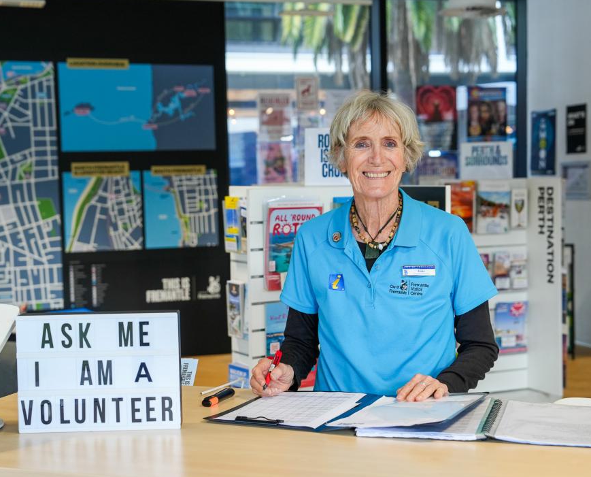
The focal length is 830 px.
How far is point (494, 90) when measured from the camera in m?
8.30

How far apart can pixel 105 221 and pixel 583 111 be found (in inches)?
173

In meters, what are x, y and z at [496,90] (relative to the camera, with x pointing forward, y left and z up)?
(8.31, -1.99, 1.47)

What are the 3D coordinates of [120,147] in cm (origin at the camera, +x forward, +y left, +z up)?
(718, 151, 78)

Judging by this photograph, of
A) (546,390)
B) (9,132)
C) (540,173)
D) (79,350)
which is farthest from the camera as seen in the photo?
(540,173)

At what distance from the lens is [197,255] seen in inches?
293

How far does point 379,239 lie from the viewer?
93.7 inches

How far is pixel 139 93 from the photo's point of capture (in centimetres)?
721

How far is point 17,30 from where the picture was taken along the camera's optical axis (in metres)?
6.94

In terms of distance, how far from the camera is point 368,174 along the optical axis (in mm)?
2342

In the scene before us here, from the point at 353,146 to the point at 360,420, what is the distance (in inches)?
31.8

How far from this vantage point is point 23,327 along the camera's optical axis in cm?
195

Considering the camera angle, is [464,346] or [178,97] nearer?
[464,346]

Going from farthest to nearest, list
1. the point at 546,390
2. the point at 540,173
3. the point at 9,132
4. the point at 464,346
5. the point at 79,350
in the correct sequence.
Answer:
1. the point at 540,173
2. the point at 9,132
3. the point at 546,390
4. the point at 464,346
5. the point at 79,350

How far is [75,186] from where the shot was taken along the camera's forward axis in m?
7.11

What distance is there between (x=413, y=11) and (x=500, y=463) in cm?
699

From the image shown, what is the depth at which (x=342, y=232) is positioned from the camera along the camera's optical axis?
240 centimetres

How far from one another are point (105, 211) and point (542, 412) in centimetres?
568

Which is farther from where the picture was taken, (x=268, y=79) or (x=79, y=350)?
(x=268, y=79)

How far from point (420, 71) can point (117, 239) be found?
3311 millimetres

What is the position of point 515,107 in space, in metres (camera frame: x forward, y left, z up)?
(8.46, -2.23, 1.33)

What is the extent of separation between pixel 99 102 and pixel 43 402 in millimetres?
5485

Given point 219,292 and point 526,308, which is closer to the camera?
point 526,308
